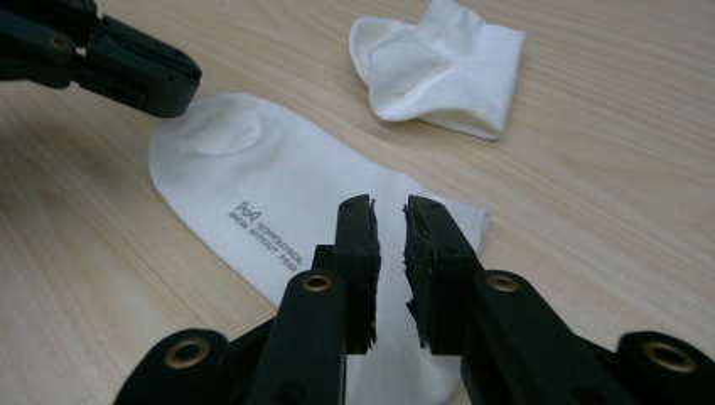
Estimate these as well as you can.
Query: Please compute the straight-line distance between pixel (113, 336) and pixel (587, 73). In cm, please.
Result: 27.6
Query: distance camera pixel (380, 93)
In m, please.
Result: 0.184
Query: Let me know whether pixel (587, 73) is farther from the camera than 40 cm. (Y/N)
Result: N.
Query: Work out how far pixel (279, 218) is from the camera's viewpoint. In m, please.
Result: 0.163
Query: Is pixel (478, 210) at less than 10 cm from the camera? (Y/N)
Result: N.
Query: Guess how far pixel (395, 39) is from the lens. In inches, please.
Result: 7.7
